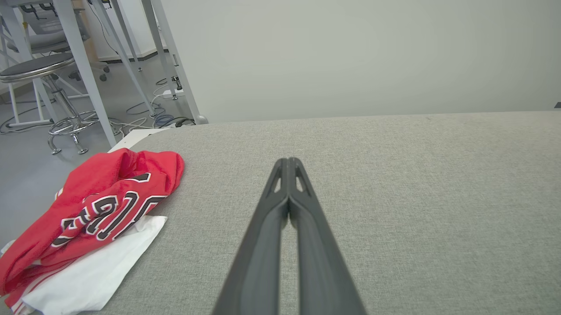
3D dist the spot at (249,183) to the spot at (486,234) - 28.2 cm.
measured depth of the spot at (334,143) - 36.6 cm.
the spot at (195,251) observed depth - 23.6 cm.
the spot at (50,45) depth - 168.4 cm.
